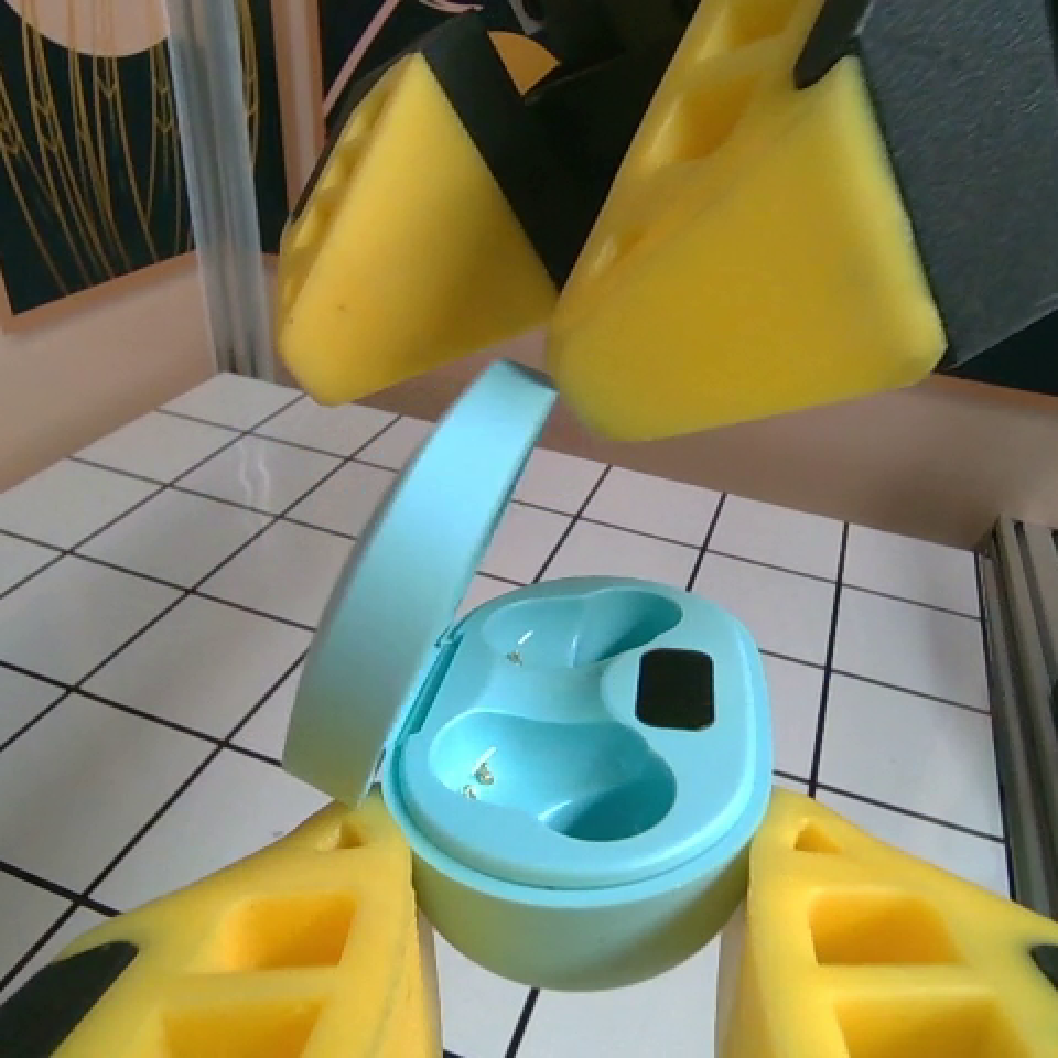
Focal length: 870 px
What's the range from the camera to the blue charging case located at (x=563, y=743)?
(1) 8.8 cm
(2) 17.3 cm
1
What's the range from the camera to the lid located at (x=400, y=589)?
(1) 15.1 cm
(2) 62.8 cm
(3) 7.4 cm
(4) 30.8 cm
3
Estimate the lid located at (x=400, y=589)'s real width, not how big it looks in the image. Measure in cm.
1.1 cm.
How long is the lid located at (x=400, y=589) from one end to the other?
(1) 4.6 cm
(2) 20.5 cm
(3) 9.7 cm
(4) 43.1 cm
1
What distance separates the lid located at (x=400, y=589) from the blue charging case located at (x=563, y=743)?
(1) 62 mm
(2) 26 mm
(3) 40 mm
2
